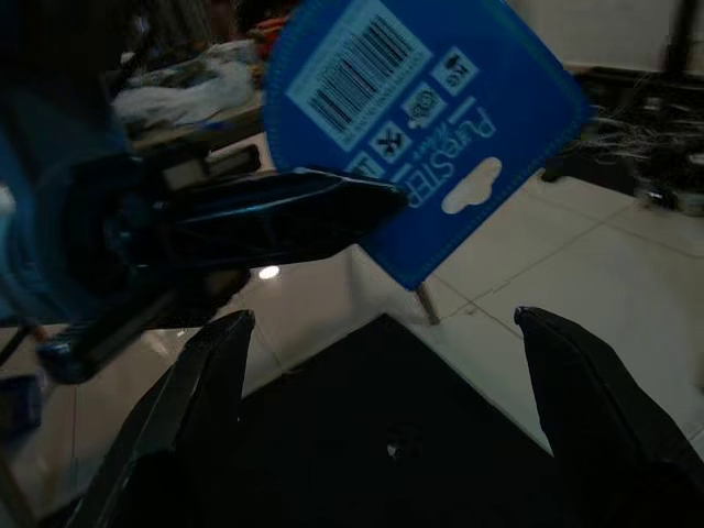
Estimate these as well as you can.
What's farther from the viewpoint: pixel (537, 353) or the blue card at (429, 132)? Comparing how far pixel (537, 353) and the blue card at (429, 132) are from the camera, the farther is the blue card at (429, 132).
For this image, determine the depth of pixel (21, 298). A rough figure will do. Looking through the camera, pixel (21, 298) is about 14 centimeters away.
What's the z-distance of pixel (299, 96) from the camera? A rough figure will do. The estimated depth of pixel (299, 96) from the camera is 13 centimeters.
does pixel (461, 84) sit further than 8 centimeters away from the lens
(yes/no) Yes
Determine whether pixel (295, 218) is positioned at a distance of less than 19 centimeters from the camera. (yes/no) Yes
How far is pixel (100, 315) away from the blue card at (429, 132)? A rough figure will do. The segment joining pixel (100, 315) and the blue card at (429, 132) has a length of 11 centimeters.
